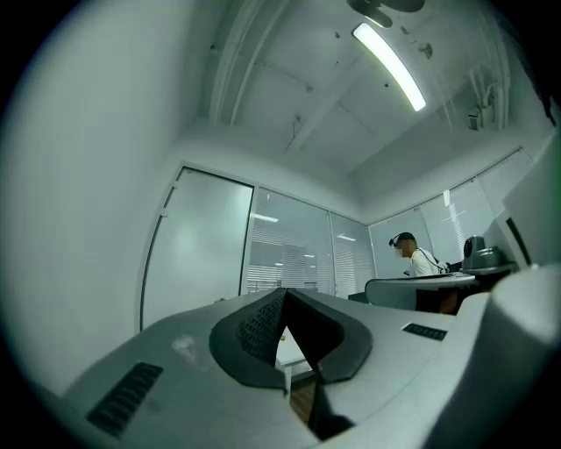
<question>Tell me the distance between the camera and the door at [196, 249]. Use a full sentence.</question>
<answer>The depth at the door at [196, 249] is 1.08 meters.</answer>
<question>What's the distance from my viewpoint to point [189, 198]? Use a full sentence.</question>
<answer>From where the picture was taken, point [189, 198] is about 1.19 meters away.</answer>
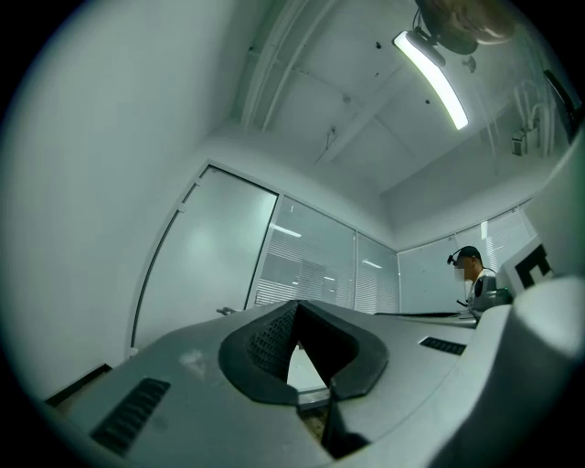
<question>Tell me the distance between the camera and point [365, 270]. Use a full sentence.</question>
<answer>The depth at point [365, 270] is 1.76 meters.</answer>
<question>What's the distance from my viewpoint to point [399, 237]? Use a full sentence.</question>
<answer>From where the picture was taken, point [399, 237] is about 2.30 meters away.</answer>
